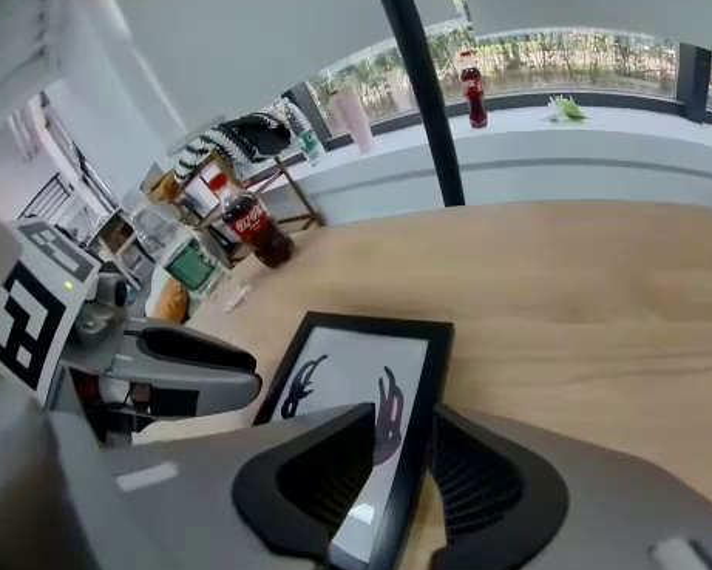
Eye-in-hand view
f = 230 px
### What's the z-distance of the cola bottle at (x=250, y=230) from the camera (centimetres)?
32.6 cm

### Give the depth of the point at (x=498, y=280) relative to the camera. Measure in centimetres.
17.2 cm

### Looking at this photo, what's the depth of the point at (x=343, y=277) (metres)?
0.276 m

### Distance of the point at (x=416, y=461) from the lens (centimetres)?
11.3 cm

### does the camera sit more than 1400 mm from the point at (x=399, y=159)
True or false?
false

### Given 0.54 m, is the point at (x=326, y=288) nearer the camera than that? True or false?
true

